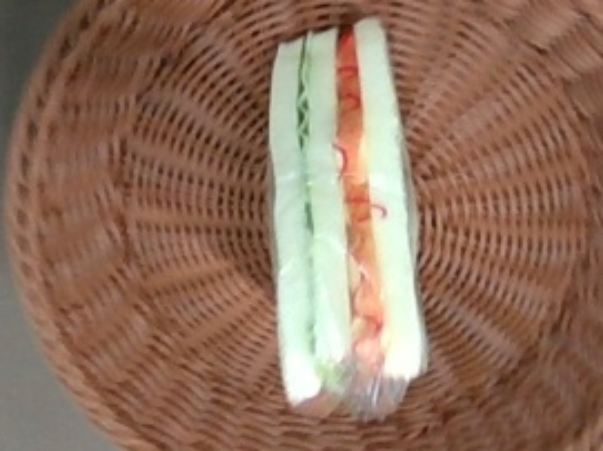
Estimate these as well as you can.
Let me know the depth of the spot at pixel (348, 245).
approximately 327 mm
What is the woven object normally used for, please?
Holding or carrying items
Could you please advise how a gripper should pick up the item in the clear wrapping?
Grip it gently across its narrow width so that it isn't squashed and its wrapping doesn't tear.
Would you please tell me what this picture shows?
A sandwich in clear plastic wrapping, with green and orange-red fillings, lies in a round, reddish-brown woven basket.
